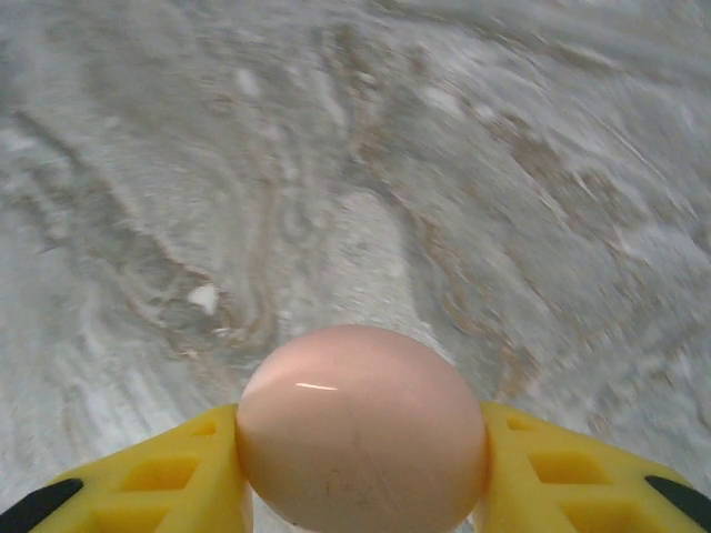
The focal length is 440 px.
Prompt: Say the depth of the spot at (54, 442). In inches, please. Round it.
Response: roughly 10 inches

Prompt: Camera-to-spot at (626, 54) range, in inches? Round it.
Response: roughly 12 inches

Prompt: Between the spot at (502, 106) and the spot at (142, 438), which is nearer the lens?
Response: the spot at (142, 438)

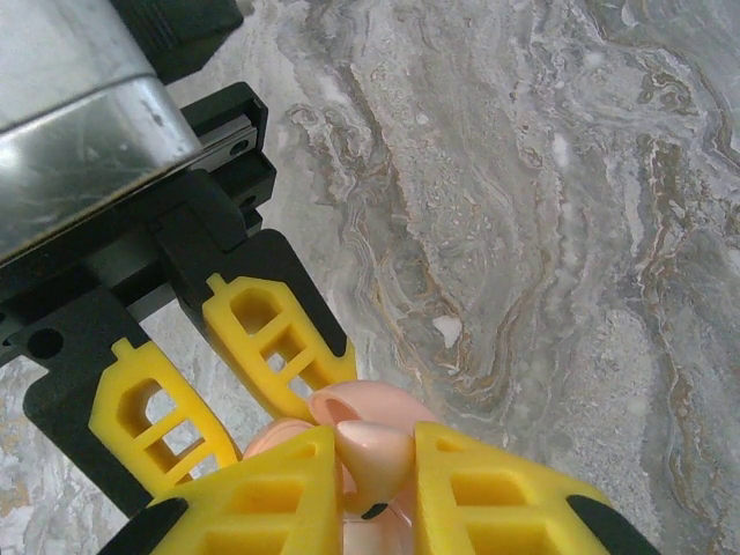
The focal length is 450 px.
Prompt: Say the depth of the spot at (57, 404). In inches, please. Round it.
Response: roughly 3 inches

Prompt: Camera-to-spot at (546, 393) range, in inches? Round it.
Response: roughly 11 inches

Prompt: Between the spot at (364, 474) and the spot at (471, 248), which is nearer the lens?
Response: the spot at (364, 474)

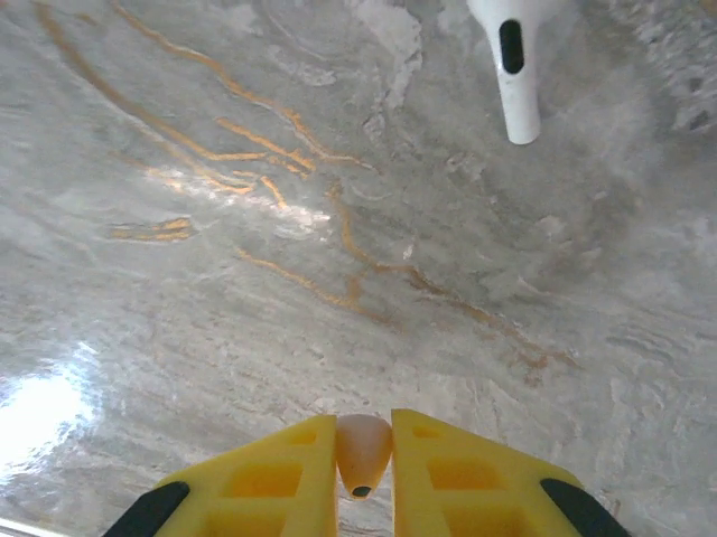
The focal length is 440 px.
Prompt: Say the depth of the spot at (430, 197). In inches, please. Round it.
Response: roughly 4 inches

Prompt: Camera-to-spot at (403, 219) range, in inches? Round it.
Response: roughly 4 inches

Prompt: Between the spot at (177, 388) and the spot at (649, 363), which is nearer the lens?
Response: the spot at (649, 363)

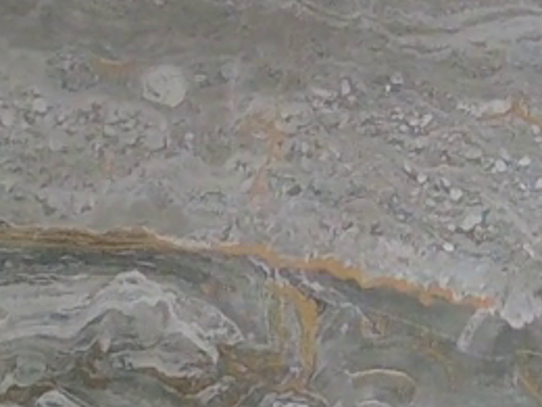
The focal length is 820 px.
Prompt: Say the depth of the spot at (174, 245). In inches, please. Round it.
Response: roughly 7 inches

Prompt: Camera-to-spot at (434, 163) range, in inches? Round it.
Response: roughly 8 inches

